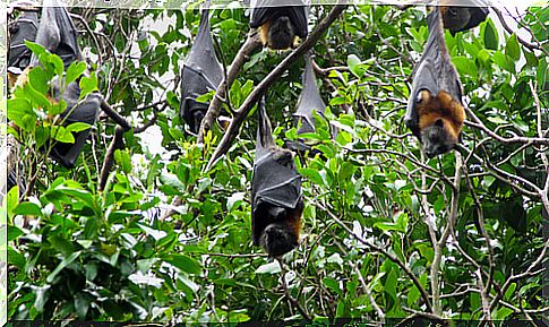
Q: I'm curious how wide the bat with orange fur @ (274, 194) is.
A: 0.09 m
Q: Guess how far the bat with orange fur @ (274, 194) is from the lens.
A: 2.05 m
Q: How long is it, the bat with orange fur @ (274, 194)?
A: 0.28 m
